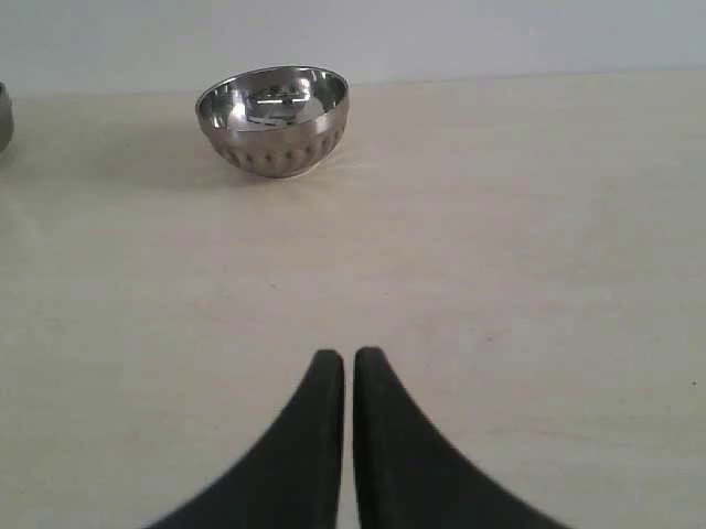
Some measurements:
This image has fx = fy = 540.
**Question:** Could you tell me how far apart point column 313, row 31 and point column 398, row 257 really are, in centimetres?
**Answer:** Best guess: 35.0 centimetres.

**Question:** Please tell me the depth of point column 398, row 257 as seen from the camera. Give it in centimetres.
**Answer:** 39.6 centimetres from the camera.

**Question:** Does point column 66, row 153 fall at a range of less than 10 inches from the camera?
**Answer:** nope

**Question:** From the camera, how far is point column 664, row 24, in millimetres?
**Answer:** It's about 597 millimetres away.

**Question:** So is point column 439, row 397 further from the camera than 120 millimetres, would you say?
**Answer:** yep

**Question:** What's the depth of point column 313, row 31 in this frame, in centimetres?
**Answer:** 62.6 centimetres, roughly.

